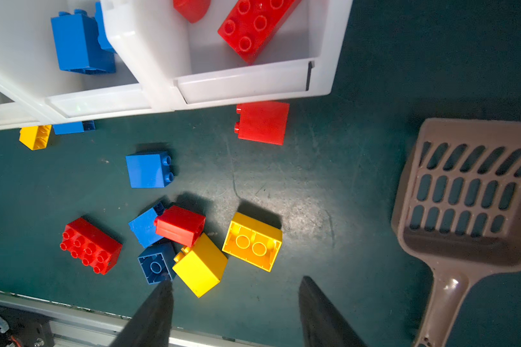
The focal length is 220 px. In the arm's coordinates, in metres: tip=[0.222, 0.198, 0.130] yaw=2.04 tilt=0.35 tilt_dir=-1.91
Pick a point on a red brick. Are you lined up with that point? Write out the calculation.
Red brick: at (262, 123)
Where the gripper would land: (259, 195)
Offset right in the picture ≈ 0.003 m
Offset up in the picture ≈ 0.065 m
Picture right, in the arm's axes = (cos(yaw), sin(yaw)) = (cos(2.04), sin(2.04)) = (-0.452, 0.892)
Picture up, in the arm's axes = (-sin(yaw), cos(yaw)) = (-0.892, -0.452)
Move = offset right × picture right + offset up × picture up = 0.003 × (-0.452, 0.892) + 0.065 × (-0.892, -0.452) = (-0.059, -0.027) m
Goal = tip + move = (0.222, 0.198) + (-0.059, -0.027) = (0.163, 0.171) m
Length of the move = √((-0.059)² + (-0.027)²) = 0.065 m
Lined up (within 0.02 m)? 0.065 ≥ 0.02, so no
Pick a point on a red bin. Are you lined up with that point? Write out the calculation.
Red bin: at (332, 56)
Where the gripper would land: (259, 195)
Offset right in the picture ≈ 0.046 m
Offset up in the picture ≈ 0.101 m
Picture right, in the arm's axes = (cos(yaw), sin(yaw)) = (cos(2.04), sin(2.04)) = (-0.452, 0.892)
Picture up, in the arm's axes = (-sin(yaw), cos(yaw)) = (-0.892, -0.452)
Move = offset right × picture right + offset up × picture up = 0.046 × (-0.452, 0.892) + 0.101 × (-0.892, -0.452) = (-0.111, -0.005) m
Goal = tip + move = (0.222, 0.198) + (-0.111, -0.005) = (0.111, 0.193) m
Length of the move = √((-0.111)² + (-0.005)²) = 0.111 m
Lined up (within 0.02 m)? 0.111 ≥ 0.02, so no
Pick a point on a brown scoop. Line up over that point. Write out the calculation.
Brown scoop: at (468, 196)
Where the gripper would land: (259, 195)
Offset right in the picture ≈ 0.163 m
Offset up in the picture ≈ 0.012 m
Picture right, in the arm's axes = (cos(yaw), sin(yaw)) = (cos(2.04), sin(2.04)) = (-0.452, 0.892)
Picture up, in the arm's axes = (-sin(yaw), cos(yaw)) = (-0.892, -0.452)
Move = offset right × picture right + offset up × picture up = 0.163 × (-0.452, 0.892) + 0.012 × (-0.892, -0.452) = (-0.084, 0.140) m
Goal = tip + move = (0.222, 0.198) + (-0.084, 0.140) = (0.138, 0.338) m
Length of the move = √((-0.084)² + 0.140²) = 0.163 m
Lined up to begin with (within 0.02 m)? 0.163 ≥ 0.02, so no
